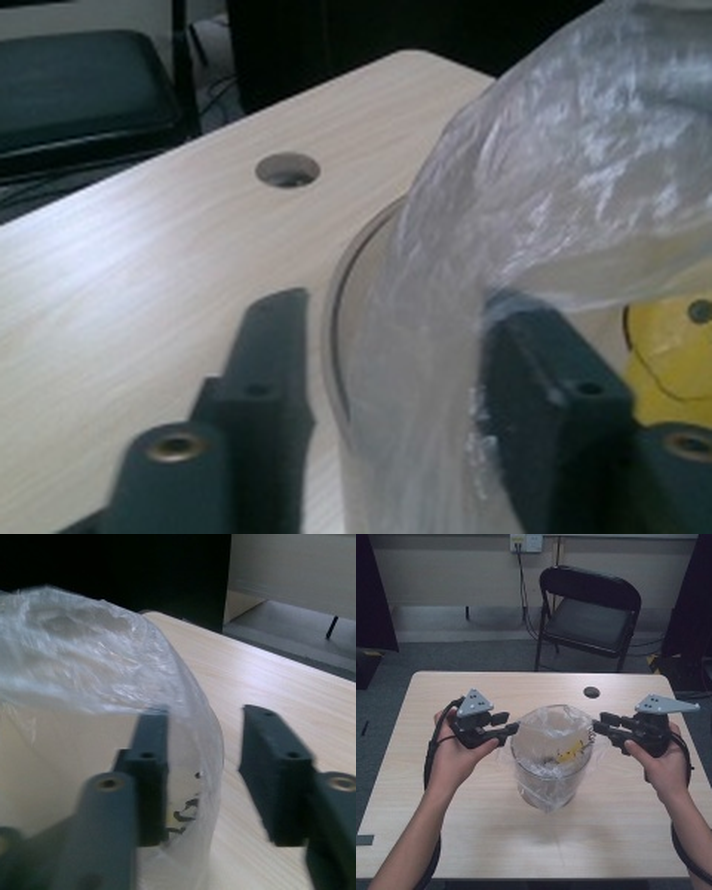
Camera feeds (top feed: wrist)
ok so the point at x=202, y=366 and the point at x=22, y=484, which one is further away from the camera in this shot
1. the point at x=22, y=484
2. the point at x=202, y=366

2. the point at x=202, y=366

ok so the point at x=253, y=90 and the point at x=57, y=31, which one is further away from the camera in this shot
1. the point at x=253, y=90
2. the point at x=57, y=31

1. the point at x=253, y=90

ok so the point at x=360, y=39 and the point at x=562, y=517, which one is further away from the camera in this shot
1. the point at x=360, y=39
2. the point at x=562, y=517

1. the point at x=360, y=39

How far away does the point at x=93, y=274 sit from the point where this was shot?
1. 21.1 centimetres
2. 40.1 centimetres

2. 40.1 centimetres

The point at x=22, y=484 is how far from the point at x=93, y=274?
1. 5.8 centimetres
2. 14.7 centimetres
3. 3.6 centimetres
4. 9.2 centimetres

2. 14.7 centimetres

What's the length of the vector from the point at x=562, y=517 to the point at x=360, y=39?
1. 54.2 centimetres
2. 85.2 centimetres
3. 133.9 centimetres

3. 133.9 centimetres

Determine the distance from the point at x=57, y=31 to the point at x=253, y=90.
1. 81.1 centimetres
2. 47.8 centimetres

2. 47.8 centimetres

